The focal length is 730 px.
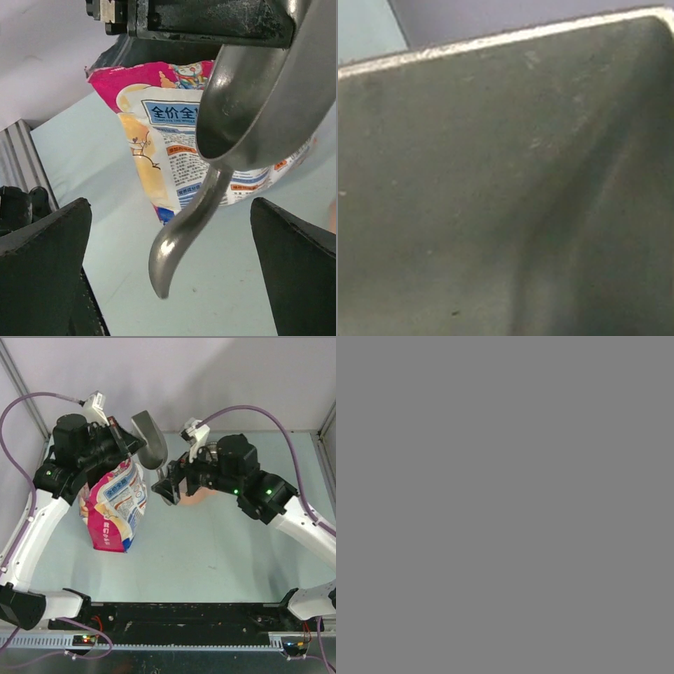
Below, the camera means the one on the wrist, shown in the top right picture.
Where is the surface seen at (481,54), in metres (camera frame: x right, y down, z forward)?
(-0.005, -0.019, 0.127)

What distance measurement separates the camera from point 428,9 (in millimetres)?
961

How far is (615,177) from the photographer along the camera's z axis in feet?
0.490

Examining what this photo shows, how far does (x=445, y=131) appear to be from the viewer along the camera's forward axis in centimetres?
13.6

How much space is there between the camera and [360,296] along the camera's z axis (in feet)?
0.492

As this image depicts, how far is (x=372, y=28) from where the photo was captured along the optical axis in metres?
0.860

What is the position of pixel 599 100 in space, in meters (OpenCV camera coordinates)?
(0.016, -0.012, 0.143)

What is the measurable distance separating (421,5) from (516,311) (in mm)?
842

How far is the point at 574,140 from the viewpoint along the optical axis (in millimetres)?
147

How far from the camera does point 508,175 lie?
0.485 ft

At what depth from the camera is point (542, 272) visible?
0.530 ft

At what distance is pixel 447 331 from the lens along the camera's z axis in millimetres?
164

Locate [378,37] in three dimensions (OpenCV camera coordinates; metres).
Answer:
(-0.150, -0.152, 0.860)
